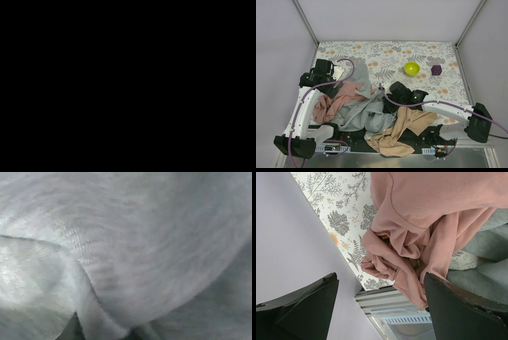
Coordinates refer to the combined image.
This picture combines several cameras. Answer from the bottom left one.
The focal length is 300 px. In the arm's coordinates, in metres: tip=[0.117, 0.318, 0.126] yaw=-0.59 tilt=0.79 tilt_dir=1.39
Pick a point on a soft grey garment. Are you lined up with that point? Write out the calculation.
Soft grey garment: at (125, 235)
Where the gripper would land if it went straight down: (156, 281)
Gap right in the image ≈ 0.019 m (measured in the arm's xy plane; from this camera angle, the point appears left of the landing spot)
Gap up in the image ≈ 0.042 m
Image right, in the arm's axes = (cos(yaw), sin(yaw)) = (cos(-0.59), sin(-0.59)) = (0.831, -0.556)
Image up, in the arm's axes = (-sin(yaw), cos(yaw)) = (0.556, 0.831)
Move = gap right × image right + gap up × image up = 0.019 × (0.831, -0.556) + 0.042 × (0.556, 0.831) = (0.039, 0.024) m
Target = tip + move = (0.117, 0.318) + (0.039, 0.024) = (0.156, 0.342) m
Distance to move = √(0.039² + 0.024²) = 0.046 m
Lined up (within 0.02 m)? 0.046 ≥ 0.02, so no
